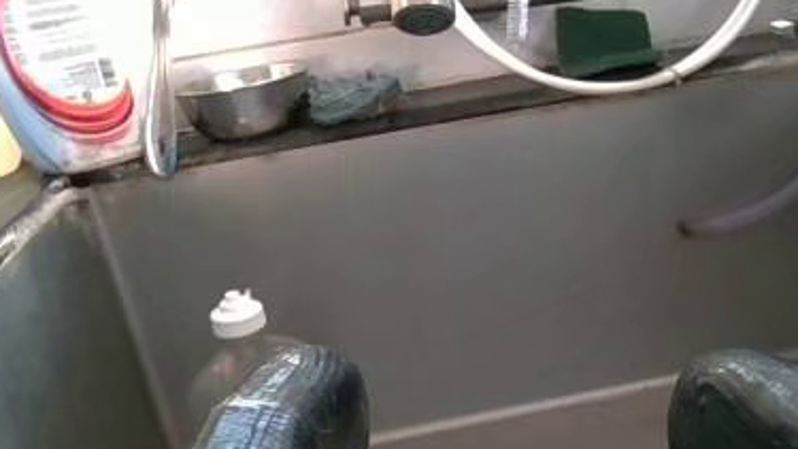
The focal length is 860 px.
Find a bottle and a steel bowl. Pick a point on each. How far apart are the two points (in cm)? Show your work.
Bottle: at (41, 3), depth ≈ 46.7 cm
Steel bowl: at (235, 103), depth ≈ 50.6 cm
Gap in the image plane ≈ 10.5 cm
Depth gap = 50.6 - 46.7 = 3.9 cm
Distance = sqrt(gap in the image plane^2 + depth gap^2) = sqrt(10.5^2 + 3.9^2) = 11.2 cm
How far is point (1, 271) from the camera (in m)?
0.39
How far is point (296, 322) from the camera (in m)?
0.56
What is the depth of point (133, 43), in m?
0.49
